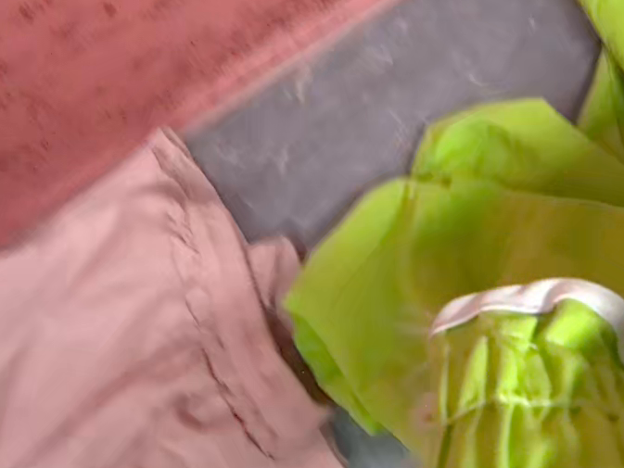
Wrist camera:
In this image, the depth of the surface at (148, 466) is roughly 39.9 cm.
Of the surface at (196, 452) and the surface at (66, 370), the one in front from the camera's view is the surface at (196, 452).
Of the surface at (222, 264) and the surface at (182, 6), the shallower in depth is the surface at (222, 264).
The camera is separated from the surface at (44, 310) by 49.0 cm.
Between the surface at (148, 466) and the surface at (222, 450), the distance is 4.2 cm.
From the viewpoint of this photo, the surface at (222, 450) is 39.0 cm away.
